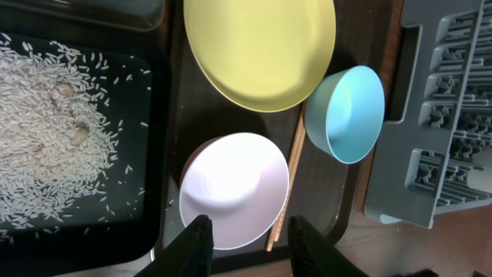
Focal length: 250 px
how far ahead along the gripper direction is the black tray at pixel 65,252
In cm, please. ~7.6 cm
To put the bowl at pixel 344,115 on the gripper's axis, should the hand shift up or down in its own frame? down
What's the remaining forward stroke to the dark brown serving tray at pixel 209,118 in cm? ~17.8 cm
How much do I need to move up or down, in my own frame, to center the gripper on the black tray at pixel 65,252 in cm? 10.8 cm down
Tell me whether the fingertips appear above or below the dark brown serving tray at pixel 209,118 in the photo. below
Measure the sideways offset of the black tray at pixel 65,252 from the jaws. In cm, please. 15.5 cm to the left
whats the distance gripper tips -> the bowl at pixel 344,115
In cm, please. ~30.5 cm
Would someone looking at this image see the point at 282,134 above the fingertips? yes
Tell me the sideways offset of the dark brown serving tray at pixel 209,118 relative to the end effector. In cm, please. 4.1 cm to the left
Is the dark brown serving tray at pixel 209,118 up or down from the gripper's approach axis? down
